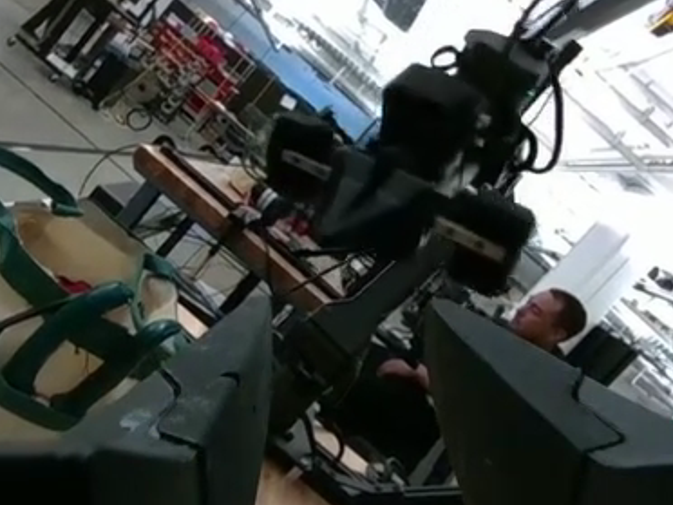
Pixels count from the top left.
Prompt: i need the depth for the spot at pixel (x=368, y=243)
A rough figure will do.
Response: About 36 centimetres.

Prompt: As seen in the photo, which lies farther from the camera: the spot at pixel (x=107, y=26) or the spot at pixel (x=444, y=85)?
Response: The spot at pixel (x=107, y=26).

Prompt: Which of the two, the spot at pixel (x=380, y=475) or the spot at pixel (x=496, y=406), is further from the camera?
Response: The spot at pixel (x=380, y=475).

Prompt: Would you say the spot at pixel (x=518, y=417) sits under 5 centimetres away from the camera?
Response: Nope.

